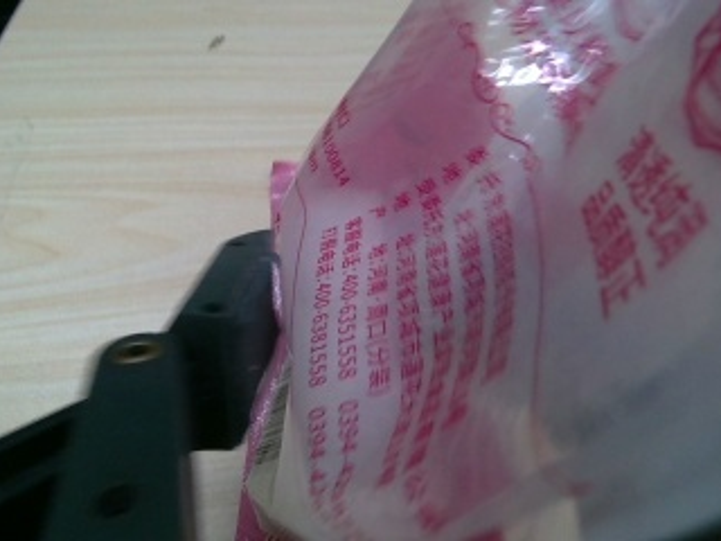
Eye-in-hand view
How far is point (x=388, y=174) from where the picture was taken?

98 millimetres

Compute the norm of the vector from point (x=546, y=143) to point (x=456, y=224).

20 millimetres

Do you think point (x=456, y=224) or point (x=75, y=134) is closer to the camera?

point (x=456, y=224)

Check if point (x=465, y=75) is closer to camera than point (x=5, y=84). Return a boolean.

true

